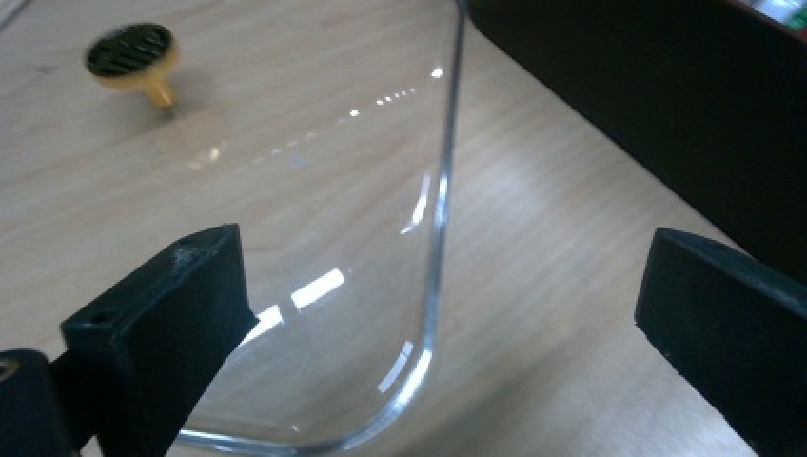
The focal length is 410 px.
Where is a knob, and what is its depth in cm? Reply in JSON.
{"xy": [134, 58], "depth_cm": 15.4}
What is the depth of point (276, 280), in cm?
14.3
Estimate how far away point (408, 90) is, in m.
0.187
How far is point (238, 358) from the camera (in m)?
0.130
